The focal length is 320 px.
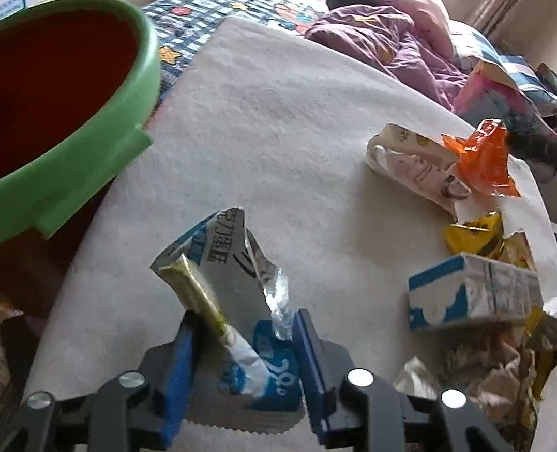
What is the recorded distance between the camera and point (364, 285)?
19.3cm

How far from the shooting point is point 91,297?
5.34 inches

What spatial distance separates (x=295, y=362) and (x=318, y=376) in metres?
0.021

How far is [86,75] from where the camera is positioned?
0.739ft

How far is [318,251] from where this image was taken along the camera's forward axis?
0.194m

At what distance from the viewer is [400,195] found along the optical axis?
0.247 metres

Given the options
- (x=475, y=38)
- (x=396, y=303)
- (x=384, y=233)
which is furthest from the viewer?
(x=475, y=38)

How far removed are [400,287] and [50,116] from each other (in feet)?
1.143

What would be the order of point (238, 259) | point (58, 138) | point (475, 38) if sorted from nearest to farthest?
point (238, 259) → point (58, 138) → point (475, 38)

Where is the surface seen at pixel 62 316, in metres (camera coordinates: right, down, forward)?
(-0.105, 0.044, 0.125)

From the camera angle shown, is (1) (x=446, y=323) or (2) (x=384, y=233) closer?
(1) (x=446, y=323)

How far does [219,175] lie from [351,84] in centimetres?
20.4

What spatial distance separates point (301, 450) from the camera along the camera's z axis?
0.431 feet

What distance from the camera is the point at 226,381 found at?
0.091 m

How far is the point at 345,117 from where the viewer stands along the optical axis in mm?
278

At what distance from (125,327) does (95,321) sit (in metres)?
0.016

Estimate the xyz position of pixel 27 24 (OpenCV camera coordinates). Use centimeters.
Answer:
(-22.2, -19.1, 17.7)

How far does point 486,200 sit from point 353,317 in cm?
24.7

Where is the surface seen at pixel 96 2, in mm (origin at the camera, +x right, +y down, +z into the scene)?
(-144, -189, 183)

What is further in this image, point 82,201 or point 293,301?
point 293,301

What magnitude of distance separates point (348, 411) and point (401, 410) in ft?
0.045

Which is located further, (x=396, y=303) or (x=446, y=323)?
(x=396, y=303)

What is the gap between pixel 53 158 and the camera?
0.360ft
